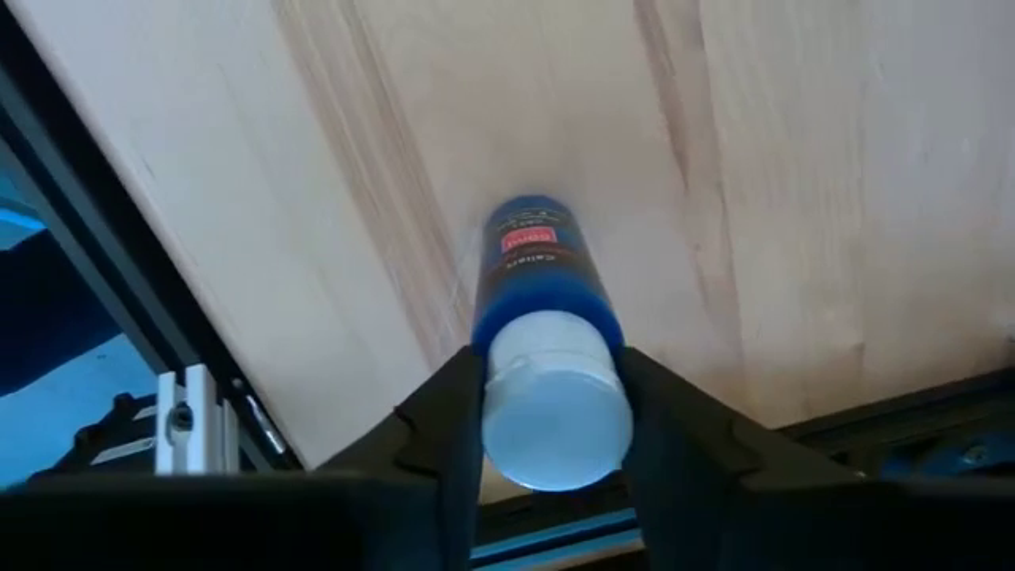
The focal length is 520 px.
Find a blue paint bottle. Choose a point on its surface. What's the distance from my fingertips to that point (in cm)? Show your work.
Where the fingertips would meet: pixel (555, 369), depth ≈ 10.9 cm
Blue paint bottle: pixel (547, 338), depth ≈ 9.3 cm
Forward = object depth − fingertip depth = 9.3 − 10.9 = -1.6 cm
Right of the fingertips ≈ -0.3 cm
Down from the fingertips ≈ -0.8 cm
Total distance = √(forward² + right² + down²) = √((-1.6)² + (-0.3)² + (-0.8)²) = 1.8 cm
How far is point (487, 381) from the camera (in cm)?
9.2
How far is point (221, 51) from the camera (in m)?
0.150
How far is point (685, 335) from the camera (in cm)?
19.6
